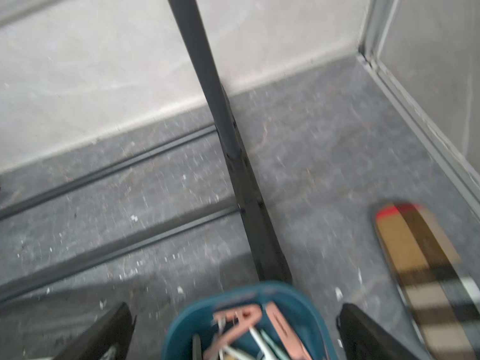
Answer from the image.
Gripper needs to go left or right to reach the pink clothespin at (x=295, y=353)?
right

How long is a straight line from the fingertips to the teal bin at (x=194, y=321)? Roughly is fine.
161 mm

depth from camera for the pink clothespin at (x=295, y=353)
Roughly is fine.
67 mm

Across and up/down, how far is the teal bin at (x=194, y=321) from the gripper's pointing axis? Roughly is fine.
left by 49 mm, down by 130 mm

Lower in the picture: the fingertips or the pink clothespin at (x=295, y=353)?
the pink clothespin at (x=295, y=353)

